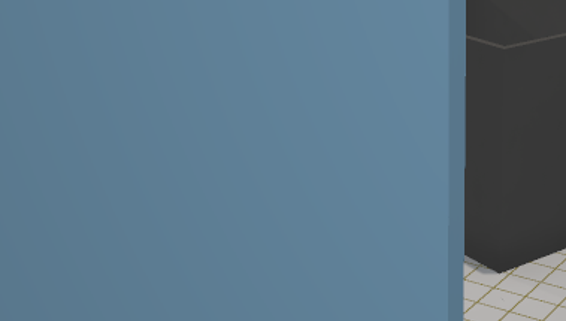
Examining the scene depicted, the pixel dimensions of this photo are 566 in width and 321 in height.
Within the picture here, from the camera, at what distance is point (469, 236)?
3.296 feet

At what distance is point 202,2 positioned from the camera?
0.702 m

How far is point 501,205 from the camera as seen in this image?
3.123ft

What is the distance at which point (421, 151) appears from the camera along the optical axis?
62.6 cm

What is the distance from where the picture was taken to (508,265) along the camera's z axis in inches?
38.58

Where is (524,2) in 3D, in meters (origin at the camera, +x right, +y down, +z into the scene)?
(0.269, -0.176, 1.139)

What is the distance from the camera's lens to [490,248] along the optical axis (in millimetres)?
980

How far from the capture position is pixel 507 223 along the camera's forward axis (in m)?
0.963

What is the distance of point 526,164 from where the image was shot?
95.5cm

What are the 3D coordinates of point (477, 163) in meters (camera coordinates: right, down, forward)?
(0.182, 0.003, 0.969)

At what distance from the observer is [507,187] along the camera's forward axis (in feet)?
3.115
